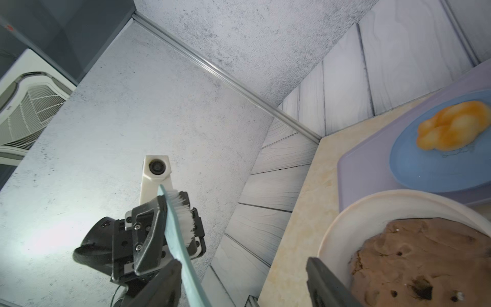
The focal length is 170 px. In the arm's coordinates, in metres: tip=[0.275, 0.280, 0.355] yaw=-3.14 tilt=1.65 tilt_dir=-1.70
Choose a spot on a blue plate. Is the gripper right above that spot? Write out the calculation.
Blue plate: pixel (425, 173)
Spot straight below the gripper: below the image
Offset right in the image: about 0.145 m
Offset up in the image: about 0.237 m
Image right, in the arm's axes = (cos(yaw), sin(yaw)) = (cos(-3.14), sin(-3.14)) = (-1.000, -0.002)
Image up, in the arm's axes = (-sin(yaw), cos(yaw)) = (0.002, -1.000)
Move = offset right * image right + offset up * image up = 0.145 * (-1.000, -0.002) + 0.237 * (0.002, -1.000) = (-0.145, -0.237) m
New position = tip + move = (0.275, 0.280) + (-0.145, -0.237) = (0.130, 0.043) m
Length of the move = sqrt((-0.145)^2 + (-0.237)^2) = 0.278 m
Lined up (within 0.02 m)? 0.278 >= 0.02, so no
